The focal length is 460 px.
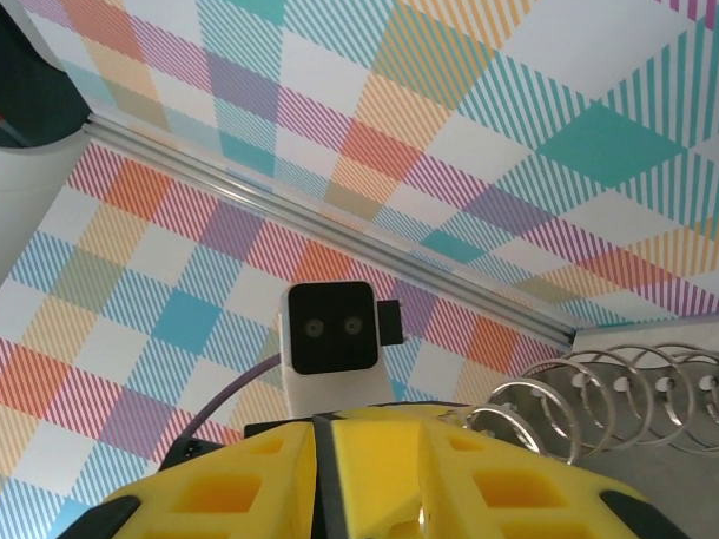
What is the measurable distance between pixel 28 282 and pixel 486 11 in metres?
0.770

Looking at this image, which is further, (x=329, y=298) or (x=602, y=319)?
(x=602, y=319)

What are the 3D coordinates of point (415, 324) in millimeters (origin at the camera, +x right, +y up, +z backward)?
(102, -101, -849)

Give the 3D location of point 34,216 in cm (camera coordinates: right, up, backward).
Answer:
(-176.5, 28.8, -248.7)

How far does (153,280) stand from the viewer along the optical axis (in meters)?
0.775

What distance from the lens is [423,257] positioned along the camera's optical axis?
32.77 inches

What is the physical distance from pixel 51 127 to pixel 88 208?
2.227 meters

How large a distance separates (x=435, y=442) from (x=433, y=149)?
46.4 centimetres

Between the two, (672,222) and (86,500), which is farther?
(86,500)

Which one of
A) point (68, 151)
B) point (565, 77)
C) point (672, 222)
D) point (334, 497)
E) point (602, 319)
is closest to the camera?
point (334, 497)

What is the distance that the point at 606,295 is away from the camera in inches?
27.01

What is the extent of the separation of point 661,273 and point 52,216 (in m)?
0.907

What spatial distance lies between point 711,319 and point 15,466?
3.263 ft

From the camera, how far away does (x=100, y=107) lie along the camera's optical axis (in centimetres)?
75.4

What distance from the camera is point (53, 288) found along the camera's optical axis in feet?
2.428

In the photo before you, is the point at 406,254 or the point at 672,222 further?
the point at 406,254

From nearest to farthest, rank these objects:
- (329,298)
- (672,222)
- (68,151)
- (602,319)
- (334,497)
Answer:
1. (334,497)
2. (329,298)
3. (672,222)
4. (602,319)
5. (68,151)

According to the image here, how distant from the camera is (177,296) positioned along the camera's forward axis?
778mm

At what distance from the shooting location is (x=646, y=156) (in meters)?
0.397

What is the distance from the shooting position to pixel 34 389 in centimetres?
70.7

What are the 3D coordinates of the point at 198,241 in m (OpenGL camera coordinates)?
(-0.279, 0.049, -0.802)

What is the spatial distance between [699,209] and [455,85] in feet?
0.852

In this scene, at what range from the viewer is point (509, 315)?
872 millimetres
